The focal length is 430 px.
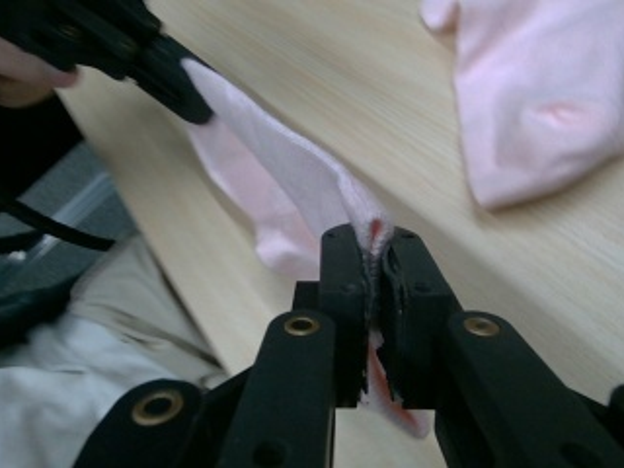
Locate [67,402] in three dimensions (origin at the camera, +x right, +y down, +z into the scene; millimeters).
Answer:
(-142, 98, 251)

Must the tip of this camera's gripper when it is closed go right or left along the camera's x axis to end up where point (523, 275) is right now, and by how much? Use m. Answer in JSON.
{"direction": "right", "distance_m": 0.066}

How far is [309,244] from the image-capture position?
0.633ft

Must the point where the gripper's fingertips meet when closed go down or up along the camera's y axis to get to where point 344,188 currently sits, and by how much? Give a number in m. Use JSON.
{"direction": "up", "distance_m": 0.021}

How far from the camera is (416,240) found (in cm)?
10.1

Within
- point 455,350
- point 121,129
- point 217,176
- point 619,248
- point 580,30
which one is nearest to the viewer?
point 455,350

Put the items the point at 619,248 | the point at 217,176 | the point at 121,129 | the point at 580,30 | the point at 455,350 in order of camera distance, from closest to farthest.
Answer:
the point at 455,350, the point at 619,248, the point at 580,30, the point at 217,176, the point at 121,129

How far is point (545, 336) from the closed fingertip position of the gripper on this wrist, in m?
0.081

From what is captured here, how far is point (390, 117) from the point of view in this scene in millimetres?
212

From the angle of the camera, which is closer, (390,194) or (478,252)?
(478,252)

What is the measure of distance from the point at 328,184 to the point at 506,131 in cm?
8.0

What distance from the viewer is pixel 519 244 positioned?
0.161 meters

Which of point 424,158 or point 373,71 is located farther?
point 373,71

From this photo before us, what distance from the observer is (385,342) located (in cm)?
8.7

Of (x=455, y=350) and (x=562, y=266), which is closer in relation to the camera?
(x=455, y=350)

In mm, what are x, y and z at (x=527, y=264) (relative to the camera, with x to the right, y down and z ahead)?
(82, 11, 157)

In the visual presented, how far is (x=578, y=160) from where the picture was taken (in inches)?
5.96

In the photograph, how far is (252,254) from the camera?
0.210m

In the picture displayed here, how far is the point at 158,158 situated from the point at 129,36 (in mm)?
83

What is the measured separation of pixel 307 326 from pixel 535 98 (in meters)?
0.145

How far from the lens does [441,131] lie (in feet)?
0.647

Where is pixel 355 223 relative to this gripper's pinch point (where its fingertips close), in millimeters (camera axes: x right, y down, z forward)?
(-1, -10, 15)

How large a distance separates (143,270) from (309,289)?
242 mm

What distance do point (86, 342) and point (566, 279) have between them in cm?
29.5

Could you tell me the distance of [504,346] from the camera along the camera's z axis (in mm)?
64

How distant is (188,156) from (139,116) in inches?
2.77

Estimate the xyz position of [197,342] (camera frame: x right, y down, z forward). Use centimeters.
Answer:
(-7.5, 7.2, 28.4)
